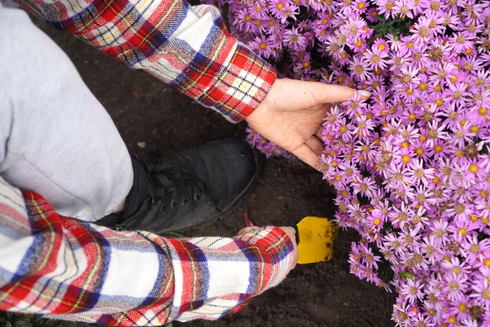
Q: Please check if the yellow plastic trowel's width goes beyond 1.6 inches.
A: yes
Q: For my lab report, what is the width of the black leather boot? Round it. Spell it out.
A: five inches
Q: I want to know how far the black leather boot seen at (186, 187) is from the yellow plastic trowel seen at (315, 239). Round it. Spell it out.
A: eight inches
